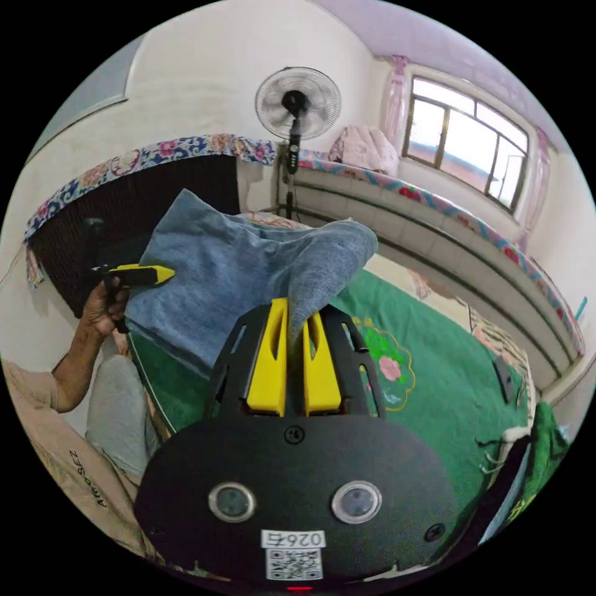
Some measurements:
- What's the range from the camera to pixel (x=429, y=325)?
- 50 cm.
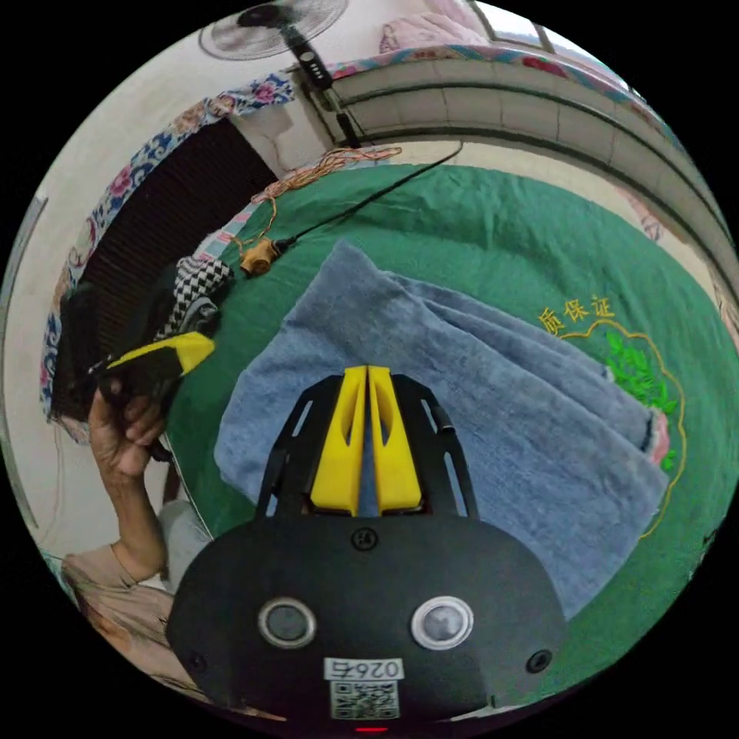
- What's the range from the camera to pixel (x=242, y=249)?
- 46 cm.
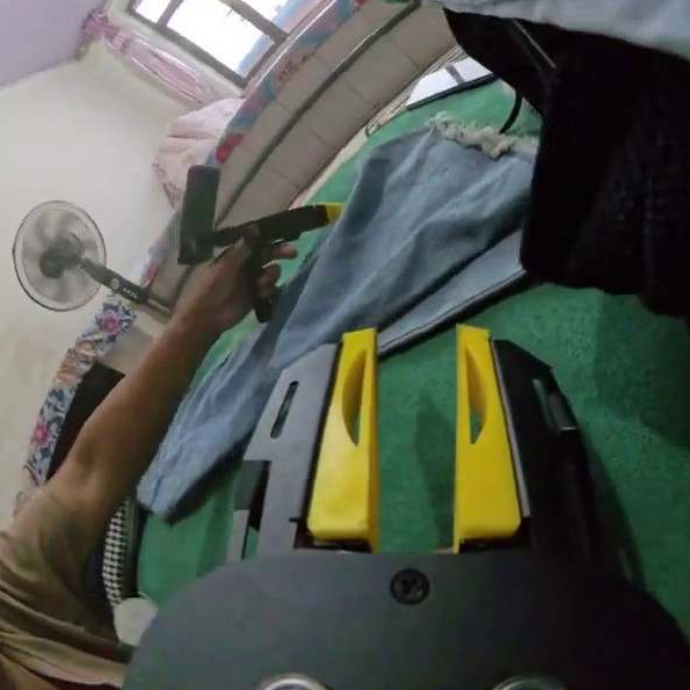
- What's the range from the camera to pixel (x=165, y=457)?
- 68 cm.
